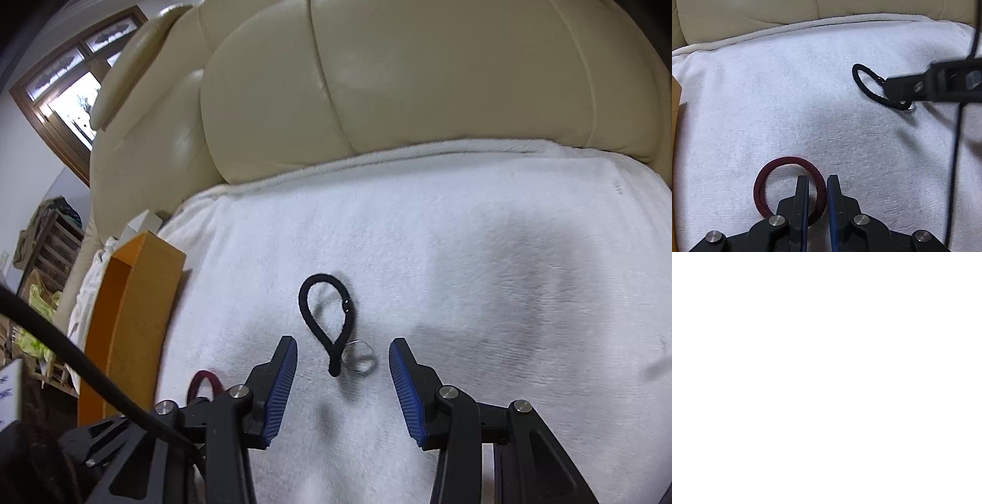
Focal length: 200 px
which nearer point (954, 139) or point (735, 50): point (954, 139)
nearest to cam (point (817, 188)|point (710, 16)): point (817, 188)
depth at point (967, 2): 0.32 meters
